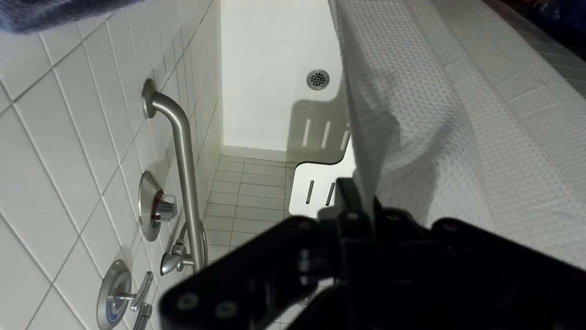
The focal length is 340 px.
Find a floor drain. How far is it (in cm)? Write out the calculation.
Position in the image: (318, 77)
Opposite edges: (306, 79), (329, 79)
Span in pixels = 329 - 306 = 23 px
Physical span ≈ 11.3 cm
Depth = focal length · physical span / span in pixels = 340 · 11.3 / 23 = 167.0 cm
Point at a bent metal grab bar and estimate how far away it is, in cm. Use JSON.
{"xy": [157, 102], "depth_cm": 71.9}
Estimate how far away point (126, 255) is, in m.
0.699
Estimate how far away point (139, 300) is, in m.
0.680
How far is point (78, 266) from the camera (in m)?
0.516
